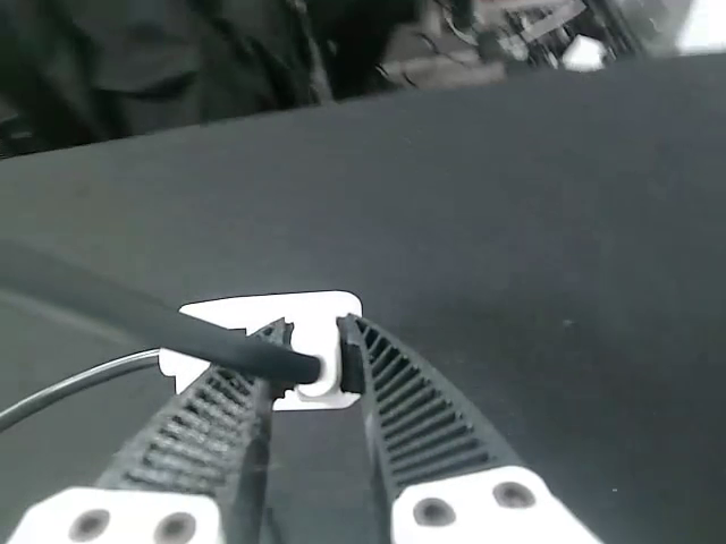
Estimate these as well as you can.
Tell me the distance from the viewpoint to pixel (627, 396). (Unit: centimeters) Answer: 19.9 cm from the camera.
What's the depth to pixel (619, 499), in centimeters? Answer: Roughly 18.1 cm from the viewpoint.
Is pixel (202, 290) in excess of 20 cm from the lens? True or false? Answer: True.
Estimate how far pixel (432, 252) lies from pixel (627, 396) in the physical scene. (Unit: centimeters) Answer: I get 10.3 cm.
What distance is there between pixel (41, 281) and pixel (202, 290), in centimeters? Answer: ~20.5 cm
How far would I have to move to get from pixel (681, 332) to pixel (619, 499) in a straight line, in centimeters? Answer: Roughly 7.1 cm in a straight line.
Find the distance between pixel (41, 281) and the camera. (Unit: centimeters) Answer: Roughly 7.2 cm from the viewpoint.
